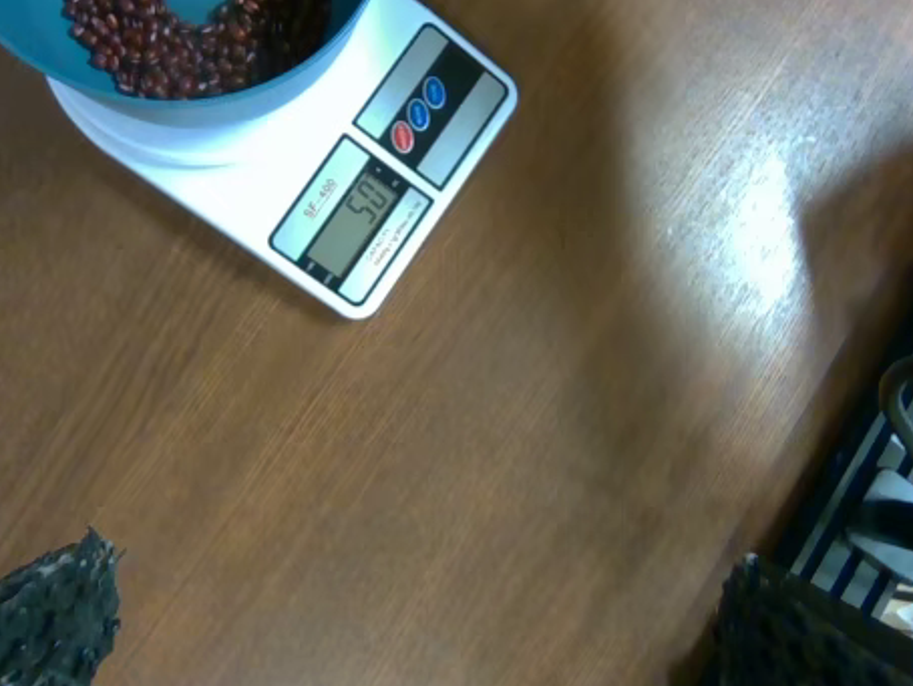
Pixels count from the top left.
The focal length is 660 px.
Q: If the gripper moves 20 cm in the direction it points, is it still short of the scale seen at <328, 176>, or not?
1. No
2. Yes
A: 2
Q: fingertips—the display seen at <369, 204> distance?
1. 53 cm
2. 26 cm
A: 2
Q: Measure how far the scale seen at <328, 176> sits above or below the gripper's centerline in the wrist view.
A: 1 cm up
Q: Does reaching the scale seen at <328, 176> mean moving the hand left or right?
1. left
2. right
A: 1
